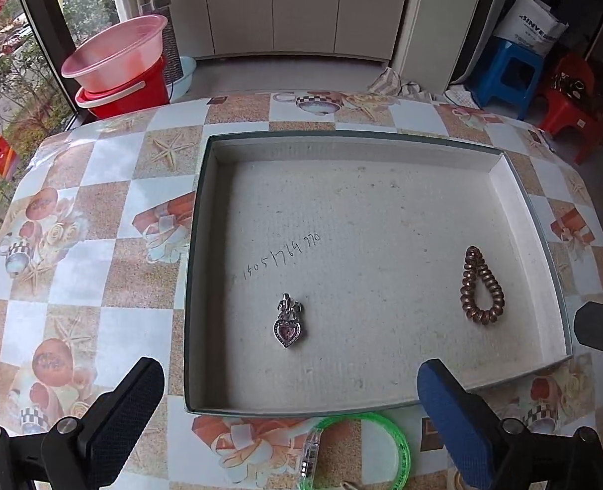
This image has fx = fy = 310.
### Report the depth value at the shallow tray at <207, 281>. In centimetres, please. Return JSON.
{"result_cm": 21.0}

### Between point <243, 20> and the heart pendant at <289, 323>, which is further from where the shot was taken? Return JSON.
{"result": "point <243, 20>"}

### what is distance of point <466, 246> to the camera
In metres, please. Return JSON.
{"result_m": 0.238}

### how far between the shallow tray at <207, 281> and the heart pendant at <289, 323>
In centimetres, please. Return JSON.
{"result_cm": 6.6}

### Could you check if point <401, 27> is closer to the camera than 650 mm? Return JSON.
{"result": false}

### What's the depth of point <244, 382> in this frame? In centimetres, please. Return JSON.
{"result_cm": 18.3}

